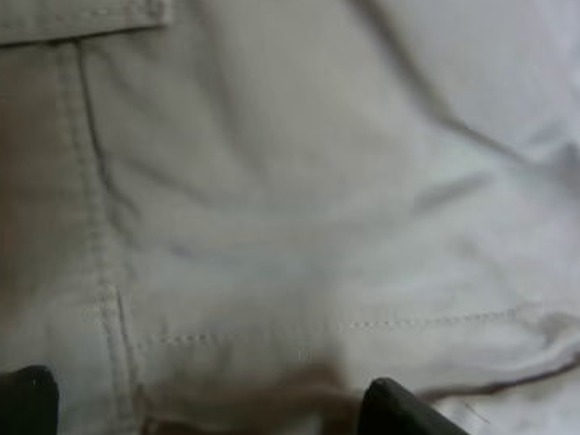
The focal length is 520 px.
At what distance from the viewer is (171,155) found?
100 mm

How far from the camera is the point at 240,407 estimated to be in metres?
0.106

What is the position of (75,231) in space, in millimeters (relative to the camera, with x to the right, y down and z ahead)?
(-41, 3, 94)

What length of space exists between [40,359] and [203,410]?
0.034m

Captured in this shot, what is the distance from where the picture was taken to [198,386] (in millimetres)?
103

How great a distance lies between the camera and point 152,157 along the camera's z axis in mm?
99

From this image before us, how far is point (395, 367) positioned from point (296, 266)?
3.1cm

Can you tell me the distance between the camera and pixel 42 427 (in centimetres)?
8.5

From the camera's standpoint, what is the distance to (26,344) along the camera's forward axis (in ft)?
0.295

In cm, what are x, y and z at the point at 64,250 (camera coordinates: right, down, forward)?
(-4.2, 0.6, 9.3)

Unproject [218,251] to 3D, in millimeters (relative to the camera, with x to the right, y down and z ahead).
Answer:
(-15, 7, 106)

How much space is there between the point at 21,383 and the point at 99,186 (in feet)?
0.123

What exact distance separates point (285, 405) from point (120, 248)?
47 millimetres

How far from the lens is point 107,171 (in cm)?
9.6

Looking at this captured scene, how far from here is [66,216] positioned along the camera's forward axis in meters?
0.093

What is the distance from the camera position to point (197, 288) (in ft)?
0.342
